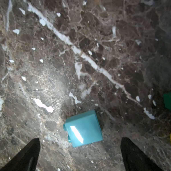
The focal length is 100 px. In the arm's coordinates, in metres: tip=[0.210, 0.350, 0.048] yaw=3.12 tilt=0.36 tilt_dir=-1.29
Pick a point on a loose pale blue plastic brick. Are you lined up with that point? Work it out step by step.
Loose pale blue plastic brick: at (83, 128)
Where the gripper would land: (80, 132)
Offset right in the picture ≈ 0.003 m
Offset up in the picture ≈ 0.005 m
Picture right, in the arm's axes = (cos(yaw), sin(yaw)) = (cos(3.12), sin(3.12)) = (-1.000, 0.022)
Picture up, in the arm's axes = (-sin(yaw), cos(yaw)) = (-0.022, -1.000)
Move = offset right * picture right + offset up * picture up = 0.003 * (-1.000, 0.022) + 0.005 * (-0.022, -1.000) = (-0.003, -0.005) m
Goal = tip + move = (0.210, 0.350) + (-0.003, -0.005) = (0.207, 0.345) m
Distance to move = sqrt((-0.003)^2 + (-0.005)^2) = 0.006 m
Lined up (within 0.02 m)? 0.006 < 0.02, so yes
